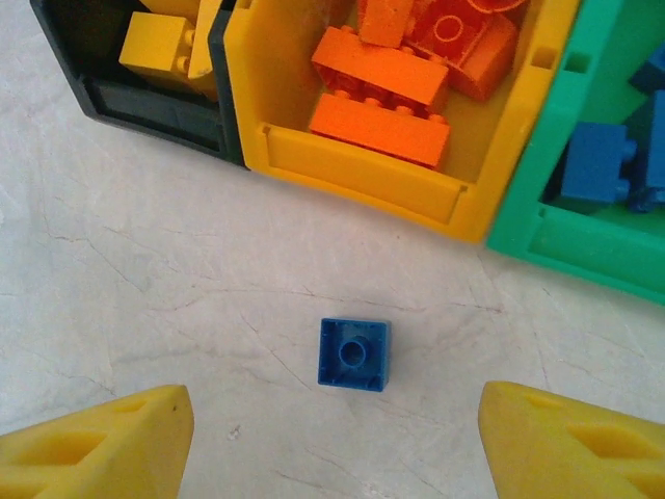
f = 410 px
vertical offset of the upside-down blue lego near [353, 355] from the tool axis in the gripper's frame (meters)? Down 0.061 m
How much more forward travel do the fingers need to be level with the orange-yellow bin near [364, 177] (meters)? 0.108 m
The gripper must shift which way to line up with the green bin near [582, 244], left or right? Right
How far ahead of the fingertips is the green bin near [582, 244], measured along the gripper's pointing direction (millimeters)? 70 mm
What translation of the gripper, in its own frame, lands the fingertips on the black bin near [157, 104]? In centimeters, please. Left 9.2 cm, then up 4.7 cm, then forward 15.9 cm
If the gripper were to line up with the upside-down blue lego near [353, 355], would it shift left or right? Right
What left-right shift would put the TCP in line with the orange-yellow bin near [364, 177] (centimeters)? Right 1.4 cm
